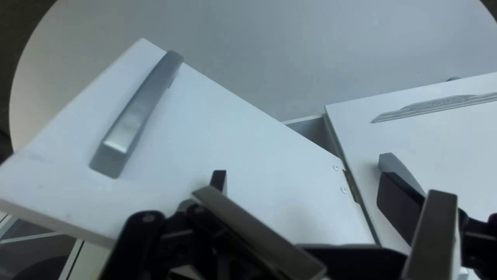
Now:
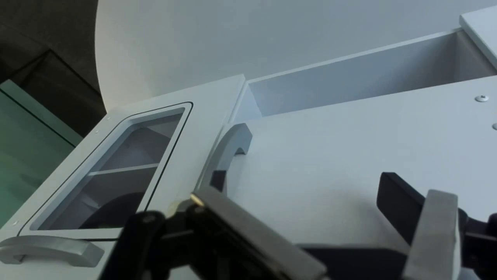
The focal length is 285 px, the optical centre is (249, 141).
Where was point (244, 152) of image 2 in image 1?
hidden
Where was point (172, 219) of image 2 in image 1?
on the gripper
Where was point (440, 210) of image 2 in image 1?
on the gripper
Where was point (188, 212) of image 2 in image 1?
on the gripper
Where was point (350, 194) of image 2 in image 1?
hidden
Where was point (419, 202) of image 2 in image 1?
on the gripper
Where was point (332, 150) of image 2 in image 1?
hidden
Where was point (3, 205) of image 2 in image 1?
out of view
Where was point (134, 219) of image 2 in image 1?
on the gripper
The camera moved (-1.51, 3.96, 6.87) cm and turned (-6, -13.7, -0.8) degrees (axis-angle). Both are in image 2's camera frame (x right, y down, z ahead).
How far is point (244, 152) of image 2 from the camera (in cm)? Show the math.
In image 1: hidden, so can't triangulate
Estimated depth ≈ 26.1 cm
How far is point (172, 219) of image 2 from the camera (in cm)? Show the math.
In image 1: it moves with the camera, so can't triangulate
Estimated depth ≈ 11.2 cm
